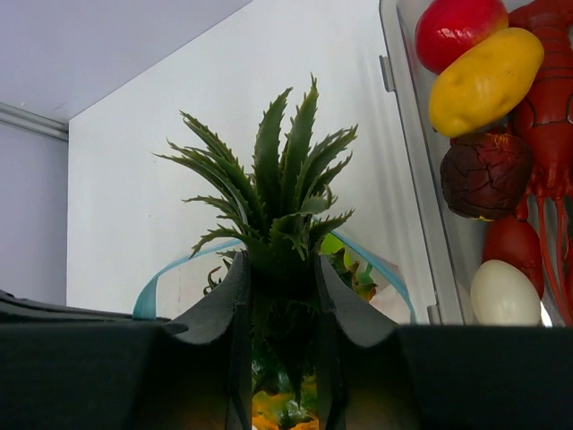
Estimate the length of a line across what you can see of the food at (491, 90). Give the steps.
Physical size ≈ 5.6 cm
Edges: (463, 54), (508, 111)
Apparent size = √((508 − 463)² + (111 − 54)²) = 73 px
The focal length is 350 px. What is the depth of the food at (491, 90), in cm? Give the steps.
Distance from the camera = focal length × physical size / apparent size = 350 × 5.6 / 73 = 26.8 cm
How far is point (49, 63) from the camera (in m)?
0.590
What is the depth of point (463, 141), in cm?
27.8
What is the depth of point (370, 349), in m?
0.045
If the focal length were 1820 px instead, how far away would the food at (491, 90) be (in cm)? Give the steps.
Distance from the camera = focal length × physical size / apparent size = 1820 × 5.6 / 73 = 139.6 cm
